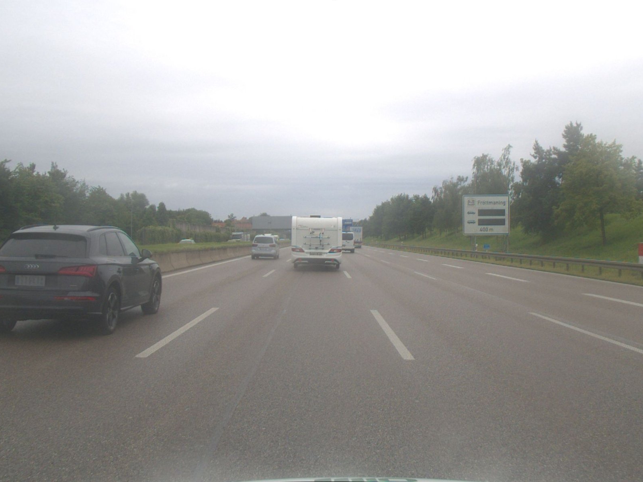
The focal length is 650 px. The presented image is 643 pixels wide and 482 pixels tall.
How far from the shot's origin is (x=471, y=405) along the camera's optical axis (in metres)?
6.04

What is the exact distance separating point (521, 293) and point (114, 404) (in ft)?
50.7

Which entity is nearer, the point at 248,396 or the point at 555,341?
the point at 248,396

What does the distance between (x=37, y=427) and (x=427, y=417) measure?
3.22 m

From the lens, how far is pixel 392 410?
5830 mm

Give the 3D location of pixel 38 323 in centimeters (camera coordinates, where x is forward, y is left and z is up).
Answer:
(777, 336, -93)

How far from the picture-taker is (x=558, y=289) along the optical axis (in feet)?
68.7

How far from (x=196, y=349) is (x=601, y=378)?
17.0ft

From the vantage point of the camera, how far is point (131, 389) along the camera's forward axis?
6.67 metres

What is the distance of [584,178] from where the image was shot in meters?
54.2

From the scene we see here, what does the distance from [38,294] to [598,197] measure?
5271cm

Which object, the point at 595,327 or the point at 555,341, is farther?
the point at 595,327

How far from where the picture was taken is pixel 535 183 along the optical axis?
6962 cm

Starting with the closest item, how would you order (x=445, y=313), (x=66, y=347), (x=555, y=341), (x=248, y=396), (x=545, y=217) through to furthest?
(x=248, y=396), (x=66, y=347), (x=555, y=341), (x=445, y=313), (x=545, y=217)

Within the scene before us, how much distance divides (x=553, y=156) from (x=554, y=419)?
65.5m

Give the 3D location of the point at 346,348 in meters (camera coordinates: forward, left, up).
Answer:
(9.21, -0.35, -1.45)

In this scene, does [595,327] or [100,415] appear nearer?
[100,415]

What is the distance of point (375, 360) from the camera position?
825cm

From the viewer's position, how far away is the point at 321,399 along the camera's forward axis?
20.6 feet

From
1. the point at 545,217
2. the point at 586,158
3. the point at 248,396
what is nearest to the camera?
the point at 248,396

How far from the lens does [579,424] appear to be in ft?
18.2

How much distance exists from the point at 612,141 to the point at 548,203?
1287 centimetres

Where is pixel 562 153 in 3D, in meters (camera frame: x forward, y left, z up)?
(65.68, -24.60, 8.52)
